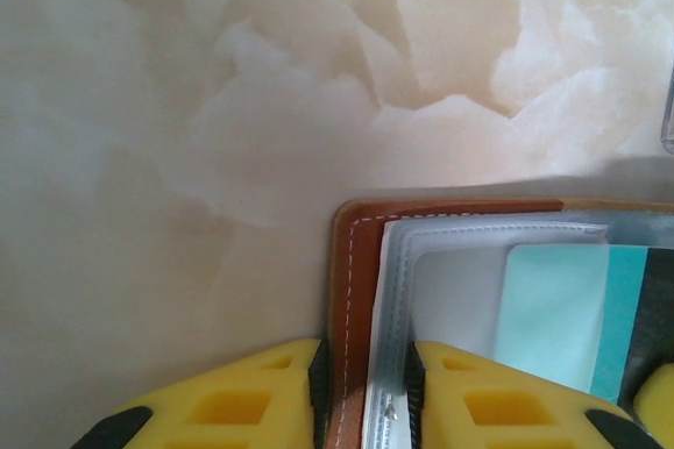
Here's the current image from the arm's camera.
<question>Where, right or left, would the teal card located at x=559, y=307 be in a top-bottom flipped copy of the picture?</question>
<answer>Right</answer>
<question>Sweeping your eyes across from the right edge, would the teal card located at x=559, y=307 be seen after or before the midpoint?</question>
<answer>Before</answer>
